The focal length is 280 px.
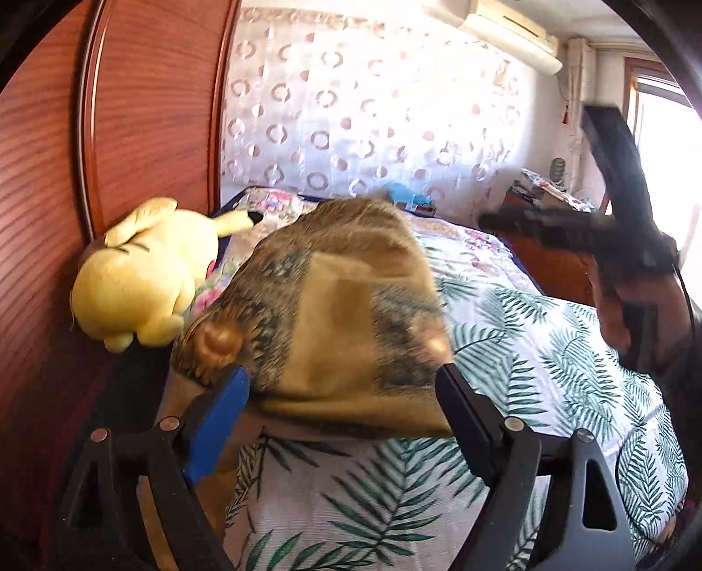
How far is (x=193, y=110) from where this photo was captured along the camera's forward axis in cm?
68.0

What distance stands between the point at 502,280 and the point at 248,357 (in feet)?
3.753

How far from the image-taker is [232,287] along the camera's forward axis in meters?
0.179

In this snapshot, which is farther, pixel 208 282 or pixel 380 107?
pixel 380 107

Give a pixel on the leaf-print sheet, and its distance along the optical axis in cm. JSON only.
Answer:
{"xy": [528, 354], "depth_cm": 26.9}

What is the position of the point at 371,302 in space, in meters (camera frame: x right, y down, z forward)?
(0.015, 0.012, 0.206)

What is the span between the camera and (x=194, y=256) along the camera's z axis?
1.615ft

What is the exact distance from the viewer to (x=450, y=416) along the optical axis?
3.68 inches

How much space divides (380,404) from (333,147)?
6.280 feet

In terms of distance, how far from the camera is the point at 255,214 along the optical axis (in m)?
0.685

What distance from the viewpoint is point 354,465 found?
15.3 centimetres

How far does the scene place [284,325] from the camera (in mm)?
166

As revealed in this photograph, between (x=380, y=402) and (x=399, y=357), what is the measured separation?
0.110ft

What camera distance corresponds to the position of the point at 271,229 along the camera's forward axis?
95.9 cm

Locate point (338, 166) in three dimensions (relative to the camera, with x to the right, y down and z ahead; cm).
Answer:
(-8.2, -84.3, 184.0)

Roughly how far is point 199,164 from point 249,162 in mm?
1029

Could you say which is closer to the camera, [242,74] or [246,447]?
[246,447]

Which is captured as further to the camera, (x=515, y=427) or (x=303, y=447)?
(x=303, y=447)

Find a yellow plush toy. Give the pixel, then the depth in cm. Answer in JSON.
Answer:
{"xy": [142, 283], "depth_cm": 34.6}
